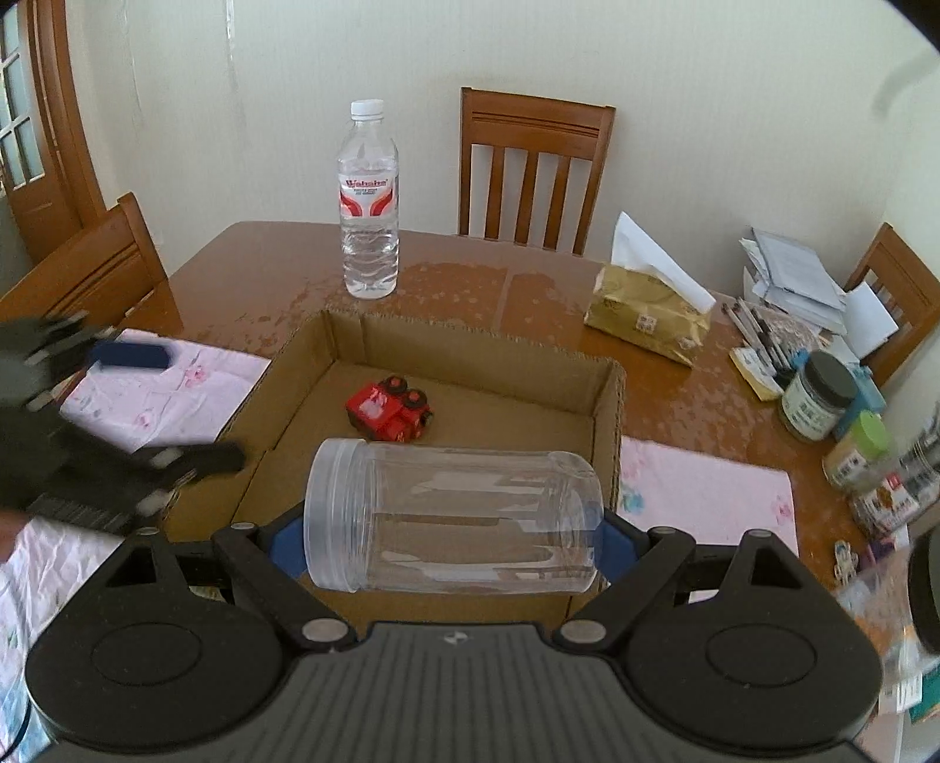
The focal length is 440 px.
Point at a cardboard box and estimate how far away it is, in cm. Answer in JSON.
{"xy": [504, 393], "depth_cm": 36.8}
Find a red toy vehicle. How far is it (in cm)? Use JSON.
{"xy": [389, 411], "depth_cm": 31.7}
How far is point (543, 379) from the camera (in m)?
0.35
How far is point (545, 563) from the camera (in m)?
0.11
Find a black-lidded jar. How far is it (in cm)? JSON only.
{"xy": [823, 388], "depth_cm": 31.6}
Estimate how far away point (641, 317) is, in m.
0.42
